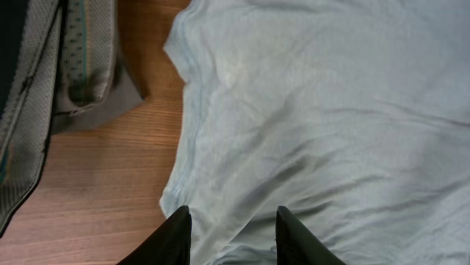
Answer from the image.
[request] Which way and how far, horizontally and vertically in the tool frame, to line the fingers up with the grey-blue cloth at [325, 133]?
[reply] 11.5 cm to the right, 6.1 cm down.
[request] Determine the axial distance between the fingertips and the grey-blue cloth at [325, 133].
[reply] Roughly 20.1 cm.
